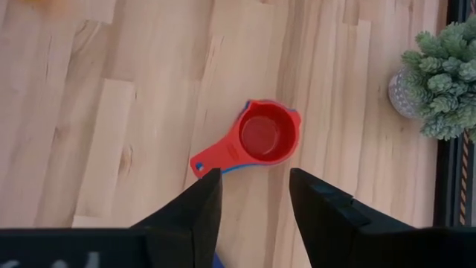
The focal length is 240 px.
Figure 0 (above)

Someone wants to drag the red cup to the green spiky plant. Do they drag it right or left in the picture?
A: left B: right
B

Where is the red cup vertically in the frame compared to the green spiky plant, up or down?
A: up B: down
B

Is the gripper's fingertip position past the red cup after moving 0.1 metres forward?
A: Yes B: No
B

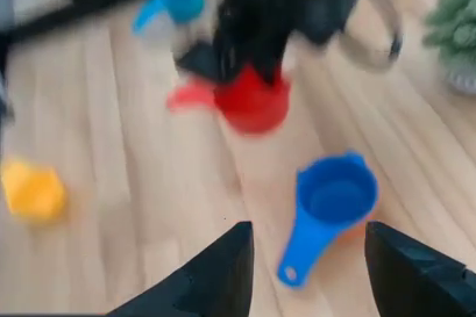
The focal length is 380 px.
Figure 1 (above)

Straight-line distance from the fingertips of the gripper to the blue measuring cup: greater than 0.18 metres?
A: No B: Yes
B

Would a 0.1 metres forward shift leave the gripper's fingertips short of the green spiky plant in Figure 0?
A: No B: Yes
B

